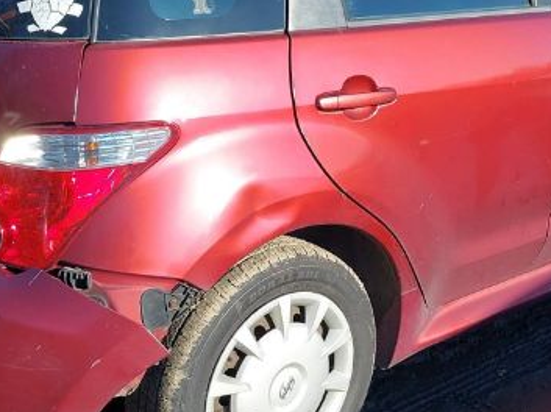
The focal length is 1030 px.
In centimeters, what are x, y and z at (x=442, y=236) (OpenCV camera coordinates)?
(51, 9, 312)

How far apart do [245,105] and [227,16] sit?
0.82ft

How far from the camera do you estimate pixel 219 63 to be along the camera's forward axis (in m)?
2.56

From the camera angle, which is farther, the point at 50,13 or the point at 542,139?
the point at 542,139

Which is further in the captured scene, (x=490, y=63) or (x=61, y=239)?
(x=490, y=63)

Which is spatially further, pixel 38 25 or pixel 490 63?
pixel 490 63

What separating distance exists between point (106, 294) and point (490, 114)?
1343 millimetres

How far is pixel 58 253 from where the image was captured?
2.44 meters

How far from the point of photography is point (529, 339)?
12.8 ft

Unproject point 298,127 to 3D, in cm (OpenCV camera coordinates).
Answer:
(6, -21, 267)

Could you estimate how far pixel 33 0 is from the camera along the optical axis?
8.24 feet

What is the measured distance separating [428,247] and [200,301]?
82cm

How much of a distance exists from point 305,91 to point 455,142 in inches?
23.0

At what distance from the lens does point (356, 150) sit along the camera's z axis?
2.79 metres

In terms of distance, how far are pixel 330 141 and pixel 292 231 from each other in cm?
26

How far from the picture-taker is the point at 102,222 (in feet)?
7.94

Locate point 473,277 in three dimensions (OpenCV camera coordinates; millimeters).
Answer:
(643, 229, 3332)

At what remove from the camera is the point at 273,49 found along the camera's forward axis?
267 cm

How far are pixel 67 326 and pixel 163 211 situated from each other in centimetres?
34

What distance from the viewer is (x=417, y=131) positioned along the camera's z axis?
2921mm

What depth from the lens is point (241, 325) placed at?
2.70 meters
